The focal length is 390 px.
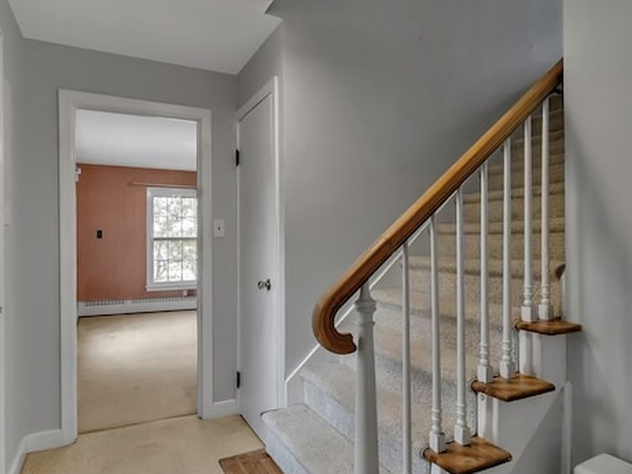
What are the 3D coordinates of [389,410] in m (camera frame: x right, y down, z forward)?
(0.29, 0.69, 1.57)

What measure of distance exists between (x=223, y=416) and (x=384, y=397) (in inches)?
52.9

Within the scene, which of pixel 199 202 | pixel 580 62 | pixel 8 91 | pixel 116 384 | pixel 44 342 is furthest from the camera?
pixel 116 384

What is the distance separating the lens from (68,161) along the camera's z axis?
2164mm

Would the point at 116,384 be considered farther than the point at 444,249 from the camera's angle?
Yes

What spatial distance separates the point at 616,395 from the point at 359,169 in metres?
1.52

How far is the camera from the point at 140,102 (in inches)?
93.9

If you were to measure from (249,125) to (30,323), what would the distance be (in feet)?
5.67

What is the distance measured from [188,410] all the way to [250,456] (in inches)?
35.8

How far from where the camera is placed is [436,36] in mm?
2626

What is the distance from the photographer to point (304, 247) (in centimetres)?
213

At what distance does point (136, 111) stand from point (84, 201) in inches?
159

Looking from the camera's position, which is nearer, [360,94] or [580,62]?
[580,62]

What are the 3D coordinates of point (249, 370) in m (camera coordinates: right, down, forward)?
(-0.44, 0.86, 2.47)

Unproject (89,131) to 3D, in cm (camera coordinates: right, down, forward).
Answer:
(-249, -116, 410)

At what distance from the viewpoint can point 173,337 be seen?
459 centimetres

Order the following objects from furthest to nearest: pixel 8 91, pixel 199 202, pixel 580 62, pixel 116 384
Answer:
pixel 116 384 → pixel 199 202 → pixel 8 91 → pixel 580 62

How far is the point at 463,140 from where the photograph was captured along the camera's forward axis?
2730 mm

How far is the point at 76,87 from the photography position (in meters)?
2.21

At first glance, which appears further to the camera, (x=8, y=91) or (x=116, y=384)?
(x=116, y=384)

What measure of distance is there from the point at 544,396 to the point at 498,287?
0.57 meters

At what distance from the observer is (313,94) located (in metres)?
2.18

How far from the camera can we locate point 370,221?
7.74 feet
